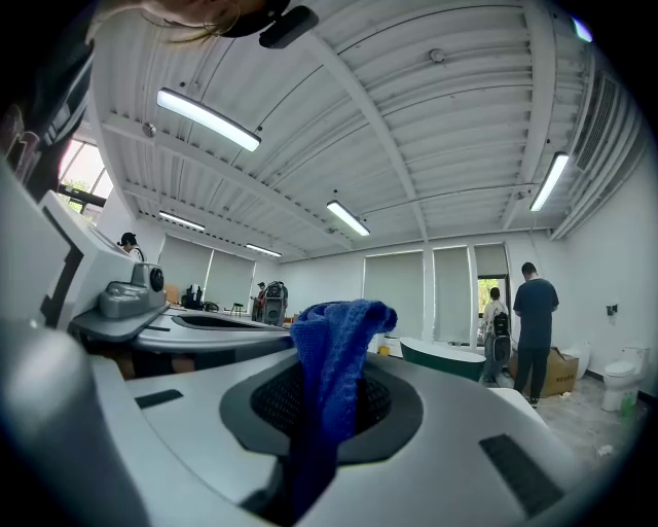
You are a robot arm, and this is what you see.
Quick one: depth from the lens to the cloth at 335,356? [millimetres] I'd estimate 74 mm.
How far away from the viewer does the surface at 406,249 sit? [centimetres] Around 360.5 cm.
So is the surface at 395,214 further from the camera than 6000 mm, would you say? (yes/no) no
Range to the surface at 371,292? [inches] Depth: 156.6 in.
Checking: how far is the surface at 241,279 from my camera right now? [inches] 205.1 in, roughly.
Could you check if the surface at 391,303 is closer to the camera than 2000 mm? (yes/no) no
